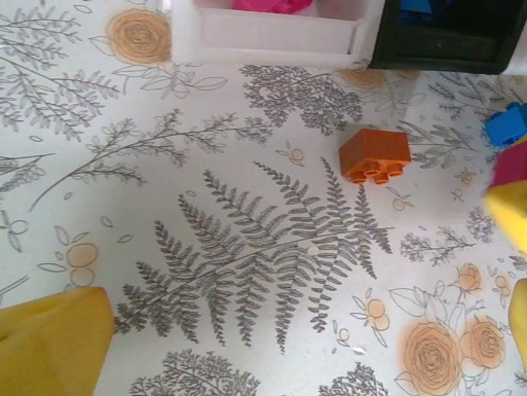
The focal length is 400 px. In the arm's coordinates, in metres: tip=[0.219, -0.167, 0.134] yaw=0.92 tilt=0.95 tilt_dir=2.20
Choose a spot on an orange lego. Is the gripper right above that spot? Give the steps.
Orange lego: pixel (375, 157)
Where the gripper would land: (217, 325)
Offset right in the image ≈ 0.075 m
Offset up in the image ≈ 0.088 m
Image right, in the arm's axes = (cos(yaw), sin(yaw)) = (cos(0.92), sin(0.92)) = (0.606, 0.796)
Image up, in the arm's axes = (-sin(yaw), cos(yaw)) = (-0.796, 0.606)
Move = offset right × image right + offset up × image up = 0.075 × (0.606, 0.796) + 0.088 × (-0.796, 0.606) = (-0.025, 0.113) m
New position = tip + move = (0.219, -0.167) + (-0.025, 0.113) = (0.194, -0.054) m
Distance to move = √((-0.025)² + 0.113²) = 0.116 m
Lined up (within 0.02 m)? 0.116 ≥ 0.02, so no
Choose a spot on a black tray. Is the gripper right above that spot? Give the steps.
Black tray: pixel (453, 43)
Where the gripper would land: (217, 325)
Offset right in the image ≈ 0.138 m
Offset up in the image ≈ 0.177 m
Image right, in the arm's axes = (cos(yaw), sin(yaw)) = (cos(0.92), sin(0.92)) = (0.606, 0.796)
Image up, in the arm's axes = (-sin(yaw), cos(yaw)) = (-0.796, 0.606)
Move = offset right × image right + offset up × image up = 0.138 × (0.606, 0.796) + 0.177 × (-0.796, 0.606) = (-0.057, 0.217) m
New position = tip + move = (0.219, -0.167) + (-0.057, 0.217) = (0.162, 0.050) m
Distance to move = √((-0.057)² + 0.217²) = 0.224 m
Lined up (within 0.02 m)? 0.224 ≥ 0.02, so no
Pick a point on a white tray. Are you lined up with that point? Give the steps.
White tray: pixel (268, 33)
Where the gripper would land: (217, 325)
Offset right in the image ≈ 0.008 m
Offset up in the image ≈ 0.148 m
Image right, in the arm's axes = (cos(yaw), sin(yaw)) = (cos(0.92), sin(0.92)) = (0.606, 0.796)
Image up, in the arm's axes = (-sin(yaw), cos(yaw)) = (-0.796, 0.606)
Move = offset right × image right + offset up × image up = 0.008 × (0.606, 0.796) + 0.148 × (-0.796, 0.606) = (-0.113, 0.096) m
New position = tip + move = (0.219, -0.167) + (-0.113, 0.096) = (0.106, -0.071) m
Distance to move = √((-0.113)² + 0.096²) = 0.148 m
Lined up (within 0.02 m)? 0.148 ≥ 0.02, so no
